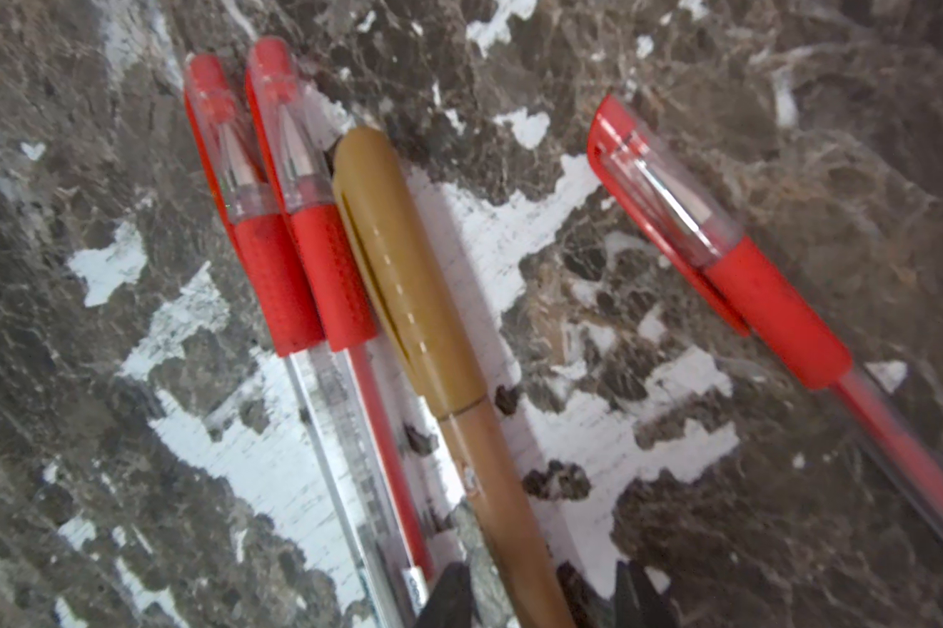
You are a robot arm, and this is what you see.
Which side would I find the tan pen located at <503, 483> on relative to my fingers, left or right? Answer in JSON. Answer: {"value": "left"}
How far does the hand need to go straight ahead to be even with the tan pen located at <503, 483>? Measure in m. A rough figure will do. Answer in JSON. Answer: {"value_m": 0.01}
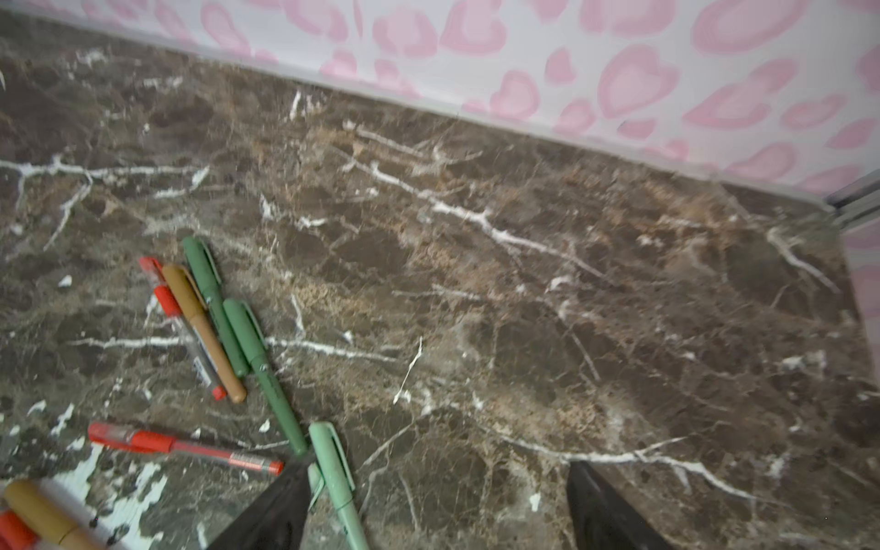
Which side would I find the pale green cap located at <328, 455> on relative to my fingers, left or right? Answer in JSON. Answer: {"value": "left"}
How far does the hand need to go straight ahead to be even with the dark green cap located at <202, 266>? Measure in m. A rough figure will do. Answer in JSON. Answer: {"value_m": 0.19}
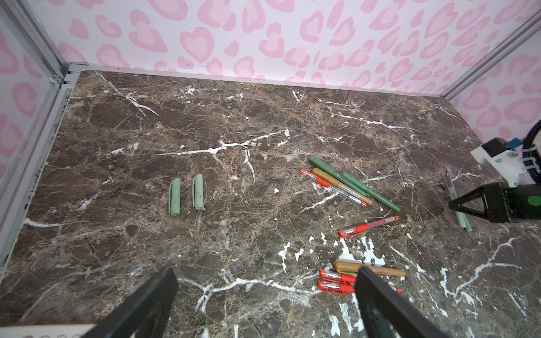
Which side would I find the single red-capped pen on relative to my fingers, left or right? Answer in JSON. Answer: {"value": "right"}
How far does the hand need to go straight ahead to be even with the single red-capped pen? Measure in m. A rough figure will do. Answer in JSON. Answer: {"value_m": 0.21}
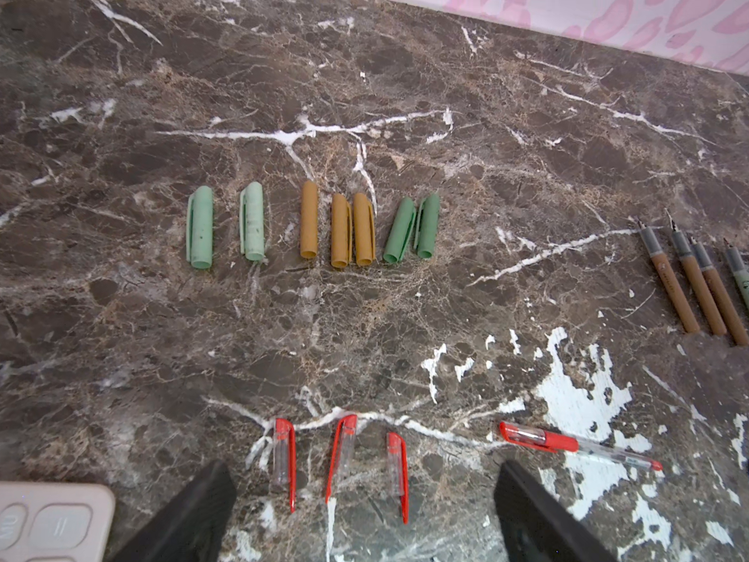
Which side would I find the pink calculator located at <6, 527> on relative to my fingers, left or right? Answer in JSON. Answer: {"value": "left"}
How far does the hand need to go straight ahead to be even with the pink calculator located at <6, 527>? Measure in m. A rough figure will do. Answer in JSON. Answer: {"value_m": 0.03}
